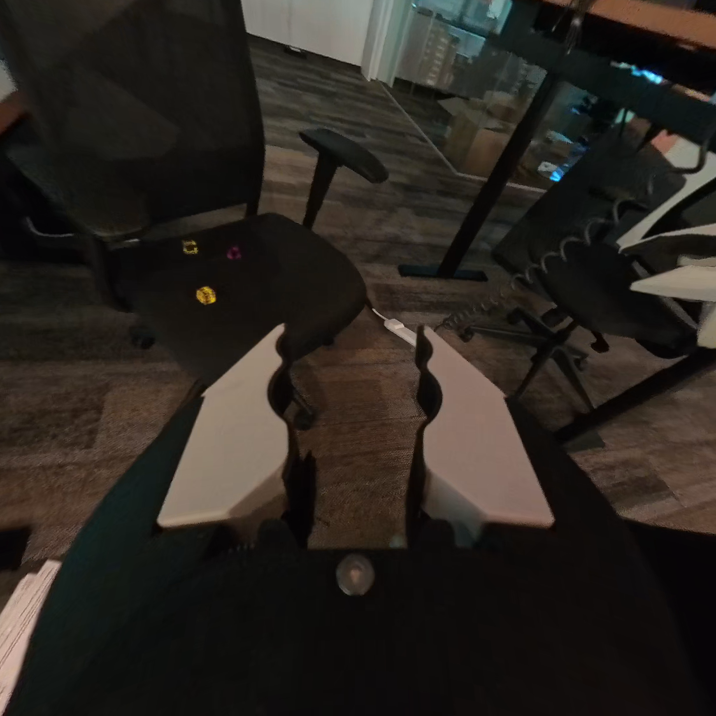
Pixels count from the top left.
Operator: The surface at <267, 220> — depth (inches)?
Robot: about 36.2 in
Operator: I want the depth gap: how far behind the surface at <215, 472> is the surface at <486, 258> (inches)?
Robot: about 78.8 in
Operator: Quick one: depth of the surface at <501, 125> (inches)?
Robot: about 111.6 in
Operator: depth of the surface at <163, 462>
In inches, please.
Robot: about 2.8 in
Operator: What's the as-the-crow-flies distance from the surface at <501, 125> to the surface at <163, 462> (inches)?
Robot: about 146.7 in
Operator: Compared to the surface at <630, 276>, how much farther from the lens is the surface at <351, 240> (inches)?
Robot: about 26.9 in
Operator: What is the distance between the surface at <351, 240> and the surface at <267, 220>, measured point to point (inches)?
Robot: about 37.4 in
